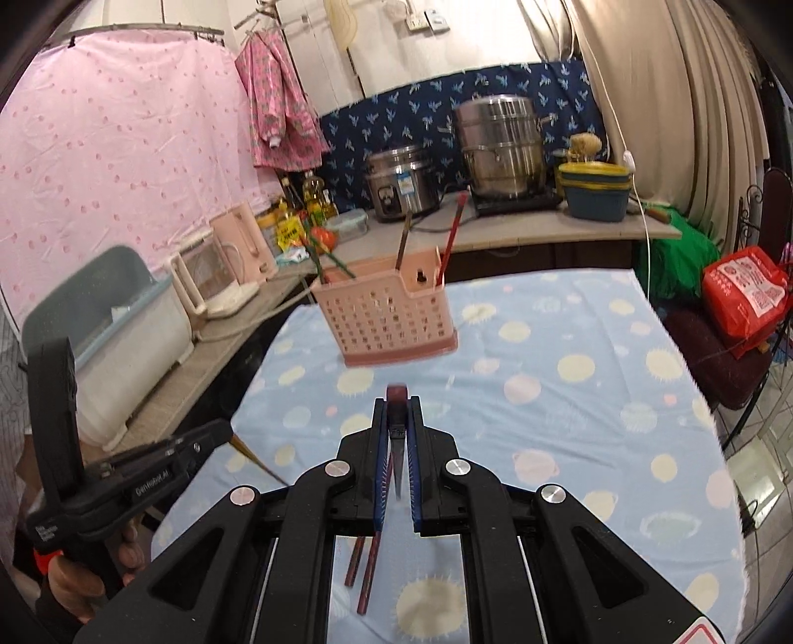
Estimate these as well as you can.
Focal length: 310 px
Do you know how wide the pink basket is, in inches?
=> 7.2 inches
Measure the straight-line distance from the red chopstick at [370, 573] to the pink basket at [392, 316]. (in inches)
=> 12.8 inches
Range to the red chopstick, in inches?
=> 8.6 inches
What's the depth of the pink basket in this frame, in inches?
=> 17.0 inches
